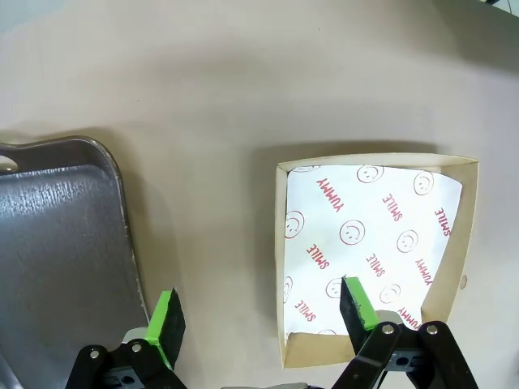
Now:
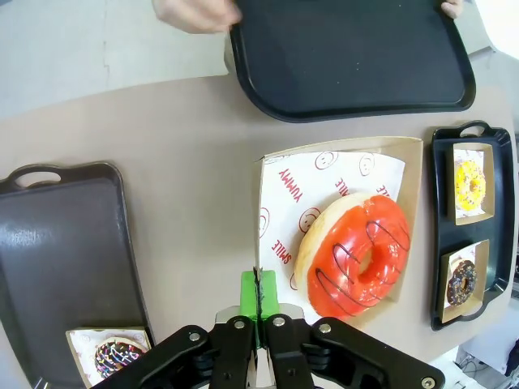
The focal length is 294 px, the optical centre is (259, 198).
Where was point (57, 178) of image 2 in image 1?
[13, 164]
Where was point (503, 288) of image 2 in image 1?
out of view
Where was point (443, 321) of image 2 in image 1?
out of view
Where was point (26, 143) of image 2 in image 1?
out of view
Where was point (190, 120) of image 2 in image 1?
[284, 47]
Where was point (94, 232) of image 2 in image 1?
[80, 264]
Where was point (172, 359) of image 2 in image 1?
on the gripper
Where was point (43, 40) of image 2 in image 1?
out of view
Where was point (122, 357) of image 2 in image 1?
out of view
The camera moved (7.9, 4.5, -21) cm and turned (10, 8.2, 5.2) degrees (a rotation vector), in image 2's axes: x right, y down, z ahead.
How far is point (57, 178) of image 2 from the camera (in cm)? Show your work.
In image 1: (13, 164)
Lens distortion: too large to triangulate
Estimated depth ≈ 35.1 cm
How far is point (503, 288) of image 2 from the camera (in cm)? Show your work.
In image 1: out of view, so can't triangulate
Estimated depth ≈ 50.2 cm
